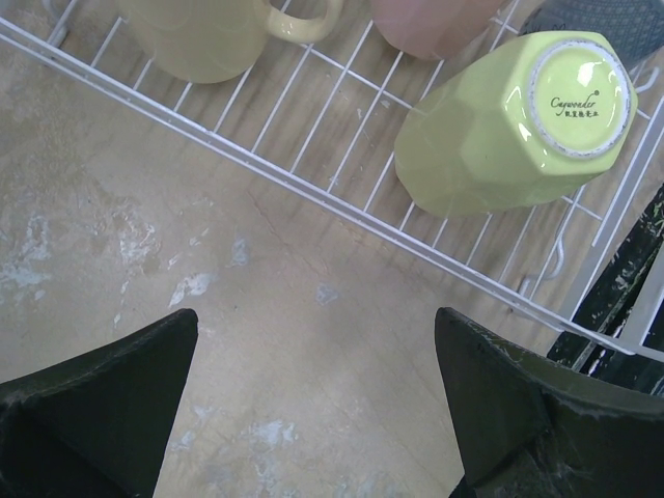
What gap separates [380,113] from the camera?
307 mm

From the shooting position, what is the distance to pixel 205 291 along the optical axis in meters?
0.290

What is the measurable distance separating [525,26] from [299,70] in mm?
157

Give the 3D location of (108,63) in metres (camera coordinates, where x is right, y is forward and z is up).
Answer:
(-0.159, 0.278, 0.131)

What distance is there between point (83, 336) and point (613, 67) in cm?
33.8

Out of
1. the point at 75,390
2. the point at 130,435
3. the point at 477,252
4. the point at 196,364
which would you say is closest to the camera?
the point at 75,390

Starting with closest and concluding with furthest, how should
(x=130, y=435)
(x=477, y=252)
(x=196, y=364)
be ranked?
(x=130, y=435)
(x=196, y=364)
(x=477, y=252)

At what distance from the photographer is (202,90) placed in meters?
0.287

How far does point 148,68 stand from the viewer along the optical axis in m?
0.281

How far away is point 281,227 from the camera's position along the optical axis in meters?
0.297

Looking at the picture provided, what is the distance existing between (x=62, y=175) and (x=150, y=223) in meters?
0.066

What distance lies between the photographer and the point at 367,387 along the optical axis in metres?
0.309

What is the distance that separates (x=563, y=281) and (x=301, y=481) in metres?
0.264

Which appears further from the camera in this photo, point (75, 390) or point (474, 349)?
point (474, 349)

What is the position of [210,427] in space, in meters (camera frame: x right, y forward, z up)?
(-0.092, 0.291, -0.127)

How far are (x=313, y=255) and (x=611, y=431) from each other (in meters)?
0.252

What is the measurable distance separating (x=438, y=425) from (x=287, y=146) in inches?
9.68

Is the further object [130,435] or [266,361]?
[266,361]

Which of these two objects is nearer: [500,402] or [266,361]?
[500,402]

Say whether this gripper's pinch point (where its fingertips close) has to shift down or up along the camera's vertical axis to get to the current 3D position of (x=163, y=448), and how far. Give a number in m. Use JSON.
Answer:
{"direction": "down", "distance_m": 0.034}

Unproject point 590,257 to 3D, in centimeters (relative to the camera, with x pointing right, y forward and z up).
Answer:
(21.4, 33.8, -0.4)

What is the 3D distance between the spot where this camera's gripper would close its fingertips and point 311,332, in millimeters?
158

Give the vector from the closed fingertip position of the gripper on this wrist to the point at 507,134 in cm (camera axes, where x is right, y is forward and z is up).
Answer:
(7.7, 1.4, 7.3)

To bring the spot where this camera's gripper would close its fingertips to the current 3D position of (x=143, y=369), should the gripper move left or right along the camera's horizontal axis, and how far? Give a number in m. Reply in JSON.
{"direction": "left", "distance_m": 0.043}

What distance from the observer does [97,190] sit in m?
0.277

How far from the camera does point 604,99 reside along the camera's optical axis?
0.533 feet

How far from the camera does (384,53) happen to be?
1.005ft
